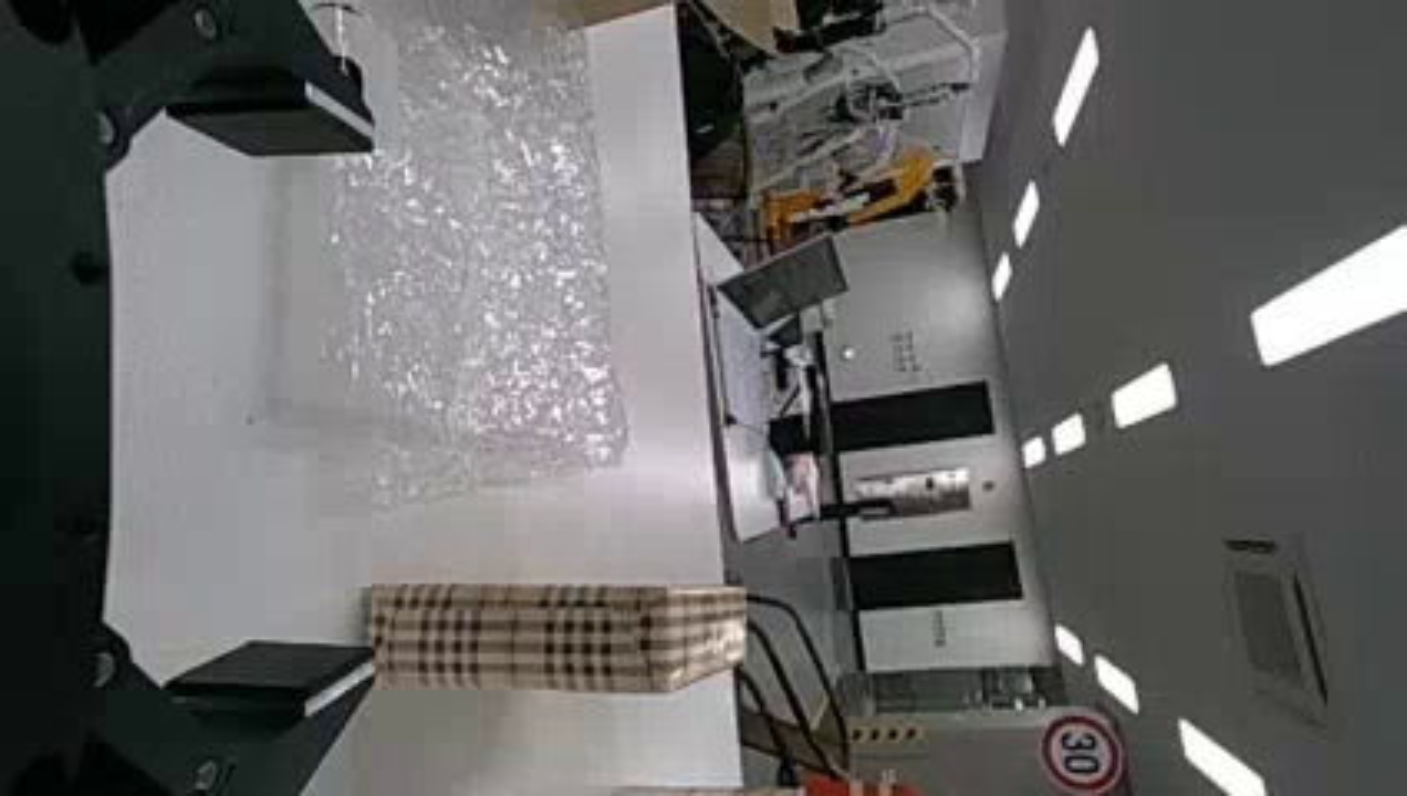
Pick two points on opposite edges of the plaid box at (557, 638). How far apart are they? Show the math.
Real size ~ 3.0 cm
Opposite edges: (557, 585), (557, 691)
Apparent size = 691 - 585 = 106 px
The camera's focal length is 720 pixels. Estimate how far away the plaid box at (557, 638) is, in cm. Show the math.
Depth = focal length * real size / apparent size = 720 * 3.0 / 106 = 20.4 cm
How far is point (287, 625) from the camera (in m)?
0.203
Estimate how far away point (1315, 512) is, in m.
3.134
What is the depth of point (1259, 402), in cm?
348.4
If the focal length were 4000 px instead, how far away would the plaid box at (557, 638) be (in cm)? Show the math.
Depth = focal length * real size / apparent size = 4000 * 3.0 / 106 = 113.2 cm
